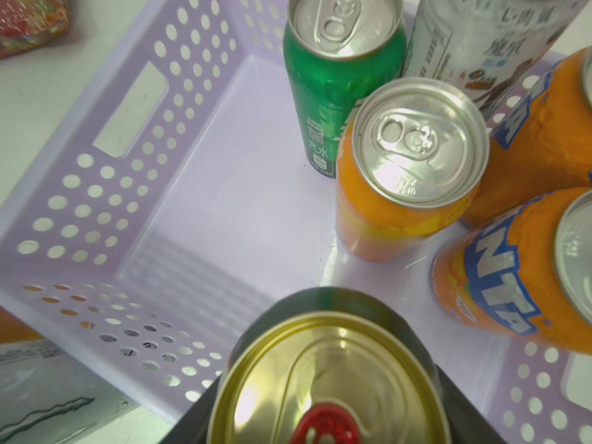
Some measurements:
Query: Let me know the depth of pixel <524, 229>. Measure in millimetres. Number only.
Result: 95
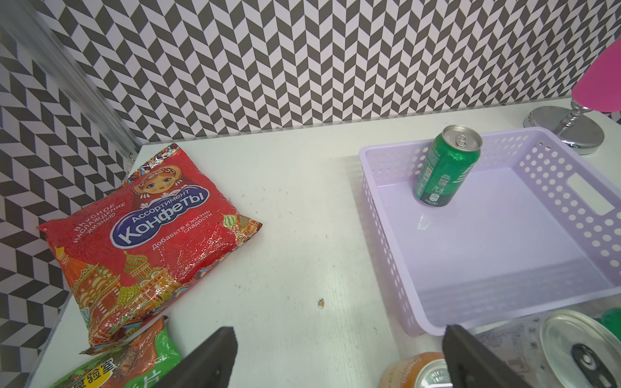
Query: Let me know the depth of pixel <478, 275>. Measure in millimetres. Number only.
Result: 314
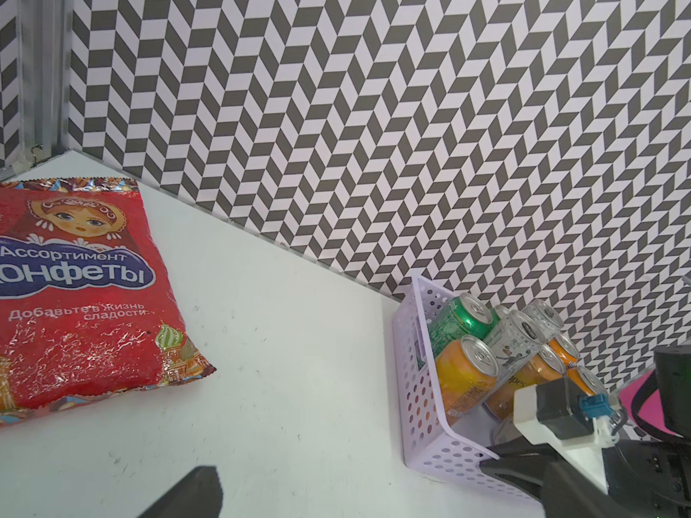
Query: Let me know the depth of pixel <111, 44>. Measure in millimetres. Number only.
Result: 435
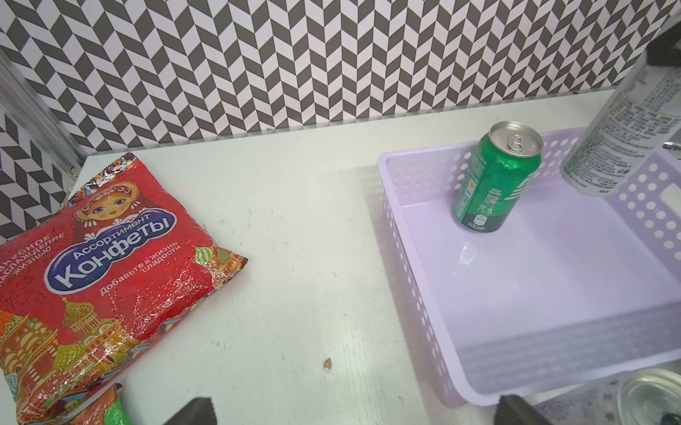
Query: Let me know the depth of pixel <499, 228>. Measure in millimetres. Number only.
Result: 375
